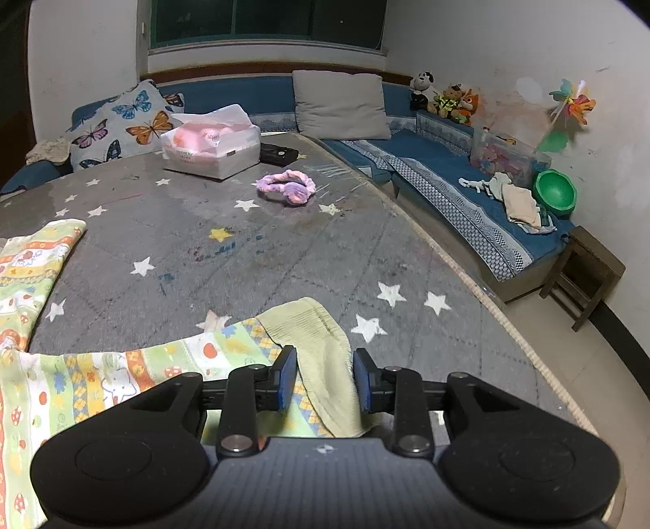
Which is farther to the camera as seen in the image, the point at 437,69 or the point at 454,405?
the point at 437,69

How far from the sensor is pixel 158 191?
12.95 inches

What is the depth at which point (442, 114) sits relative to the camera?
5.753 feet

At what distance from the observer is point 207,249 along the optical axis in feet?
0.813

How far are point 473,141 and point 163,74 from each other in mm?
2028

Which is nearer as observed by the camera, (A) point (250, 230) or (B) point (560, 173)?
(A) point (250, 230)

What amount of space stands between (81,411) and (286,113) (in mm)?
1907

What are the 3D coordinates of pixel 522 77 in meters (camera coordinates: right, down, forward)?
(1.164, -1.201, 1.188)

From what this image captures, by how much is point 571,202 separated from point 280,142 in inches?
58.93

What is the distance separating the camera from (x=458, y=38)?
4.843ft

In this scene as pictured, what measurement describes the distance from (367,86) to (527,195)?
1.203 metres

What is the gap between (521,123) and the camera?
1337 millimetres

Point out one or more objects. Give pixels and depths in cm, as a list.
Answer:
- ribbed pale green cuff [325, 350]: 17.5 cm

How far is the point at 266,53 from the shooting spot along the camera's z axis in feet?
6.037

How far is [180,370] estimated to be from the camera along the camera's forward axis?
0.151m

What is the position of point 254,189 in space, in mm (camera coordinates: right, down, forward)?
(-85, -110, 342)

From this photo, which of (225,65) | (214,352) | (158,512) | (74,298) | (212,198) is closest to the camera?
(158,512)

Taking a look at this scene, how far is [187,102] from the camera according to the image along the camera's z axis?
138.2 centimetres
